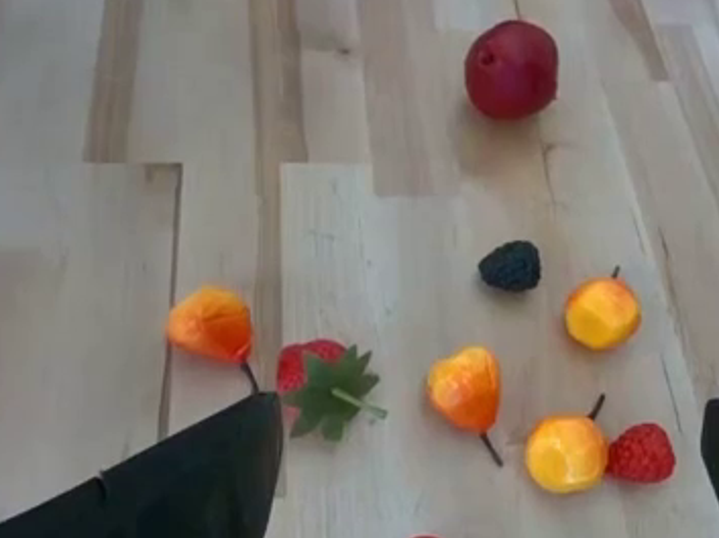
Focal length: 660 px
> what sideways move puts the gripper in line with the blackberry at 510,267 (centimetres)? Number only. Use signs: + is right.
+2
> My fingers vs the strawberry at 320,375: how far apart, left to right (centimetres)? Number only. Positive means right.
-5
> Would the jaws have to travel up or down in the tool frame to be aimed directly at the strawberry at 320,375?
down
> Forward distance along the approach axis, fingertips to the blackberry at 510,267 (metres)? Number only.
0.18
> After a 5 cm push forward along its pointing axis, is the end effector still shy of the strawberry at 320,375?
Yes
